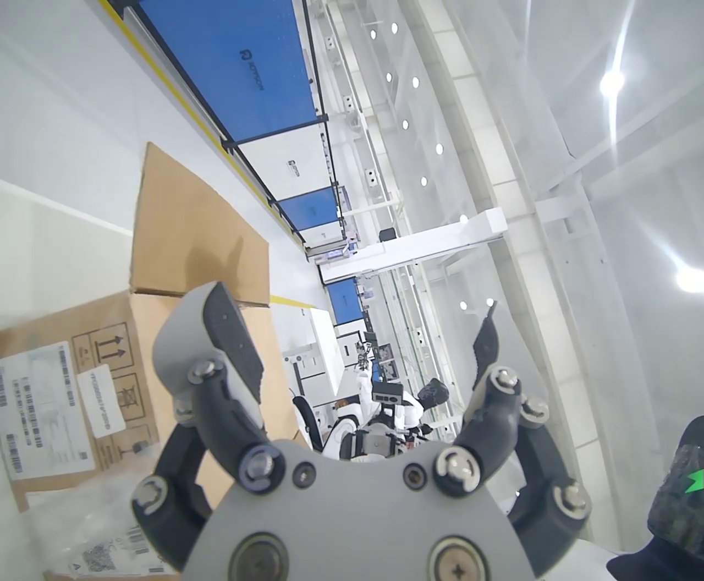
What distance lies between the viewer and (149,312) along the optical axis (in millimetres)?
200

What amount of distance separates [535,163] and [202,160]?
505.0 cm

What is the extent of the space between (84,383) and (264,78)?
2676 mm

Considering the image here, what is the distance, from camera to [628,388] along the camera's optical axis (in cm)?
393.2

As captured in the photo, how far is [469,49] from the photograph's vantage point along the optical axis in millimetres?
4787

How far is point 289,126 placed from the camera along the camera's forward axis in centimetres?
263.1

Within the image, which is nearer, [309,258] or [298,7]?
[298,7]

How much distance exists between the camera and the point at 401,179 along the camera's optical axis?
6.873 meters

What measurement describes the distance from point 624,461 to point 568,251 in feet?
12.721

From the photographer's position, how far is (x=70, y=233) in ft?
0.990

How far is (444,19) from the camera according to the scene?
4.886 meters

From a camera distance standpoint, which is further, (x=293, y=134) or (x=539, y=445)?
(x=293, y=134)

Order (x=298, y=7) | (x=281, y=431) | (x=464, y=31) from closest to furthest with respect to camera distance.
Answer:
(x=281, y=431) < (x=298, y=7) < (x=464, y=31)

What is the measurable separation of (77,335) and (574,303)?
19.668 ft

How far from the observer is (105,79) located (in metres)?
1.202

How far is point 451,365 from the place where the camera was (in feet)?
22.349

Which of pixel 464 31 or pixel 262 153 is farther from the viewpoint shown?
pixel 464 31

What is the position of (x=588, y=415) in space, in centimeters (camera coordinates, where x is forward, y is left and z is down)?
(459.4, -425.0, 232.6)

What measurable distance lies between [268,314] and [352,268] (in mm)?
5785

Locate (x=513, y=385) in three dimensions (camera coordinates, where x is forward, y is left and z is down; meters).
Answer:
(0.079, -0.048, 0.029)

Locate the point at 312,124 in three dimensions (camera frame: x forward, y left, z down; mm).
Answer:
(2682, 479, -1719)

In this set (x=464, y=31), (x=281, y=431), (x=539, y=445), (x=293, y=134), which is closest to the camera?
(x=539, y=445)

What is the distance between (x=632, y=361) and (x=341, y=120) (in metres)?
7.589
